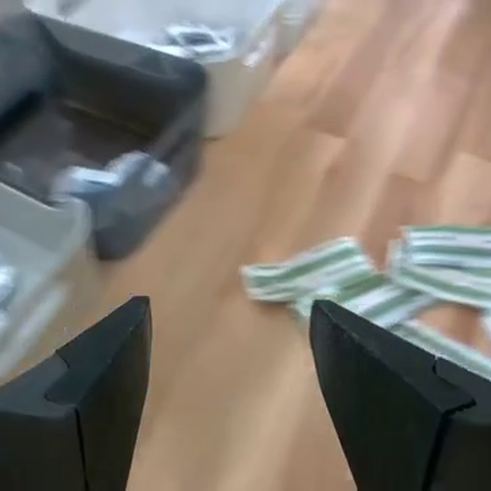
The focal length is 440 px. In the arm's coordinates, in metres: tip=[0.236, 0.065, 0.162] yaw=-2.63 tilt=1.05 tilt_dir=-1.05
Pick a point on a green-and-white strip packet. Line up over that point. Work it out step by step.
Green-and-white strip packet: pixel (484, 288)
Where the gripper would land: (219, 480)
Gap right in the picture: about 0.179 m
Gap up in the picture: about 0.112 m
Picture right, in the arm's axes = (cos(yaw), sin(yaw)) = (cos(-2.63), sin(-2.63)) = (-0.872, -0.490)
Picture up, in the arm's axes = (-sin(yaw), cos(yaw)) = (0.490, -0.872)
Move = gap right * picture right + gap up * picture up = 0.179 * (-0.872, -0.490) + 0.112 * (0.490, -0.872) = (-0.101, -0.185) m
Goal = tip + move = (0.236, 0.065) + (-0.101, -0.185) = (0.135, -0.120) m
Distance to move = sqrt((-0.101)^2 + (-0.185)^2) = 0.211 m
Lined up before moving (within 0.02 m)? 0.211 >= 0.02, so no
